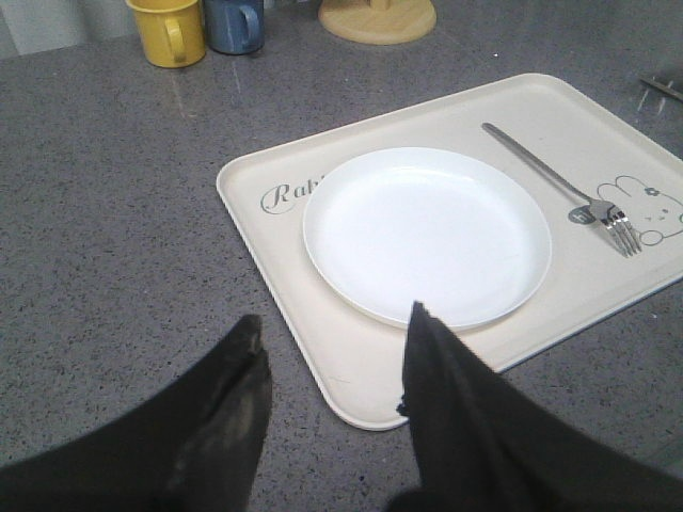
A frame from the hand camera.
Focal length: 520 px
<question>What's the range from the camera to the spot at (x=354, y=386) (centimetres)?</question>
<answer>approx. 32.2 centimetres</answer>
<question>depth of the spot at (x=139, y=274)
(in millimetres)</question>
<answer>approx. 381 millimetres</answer>
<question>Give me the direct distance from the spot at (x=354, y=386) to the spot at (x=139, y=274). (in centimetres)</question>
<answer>approx. 17.8 centimetres</answer>
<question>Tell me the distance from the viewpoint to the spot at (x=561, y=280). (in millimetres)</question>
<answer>approx. 382 millimetres</answer>
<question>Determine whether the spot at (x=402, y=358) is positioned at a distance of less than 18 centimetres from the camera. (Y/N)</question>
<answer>N</answer>
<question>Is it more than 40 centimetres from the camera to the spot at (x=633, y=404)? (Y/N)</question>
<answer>N</answer>
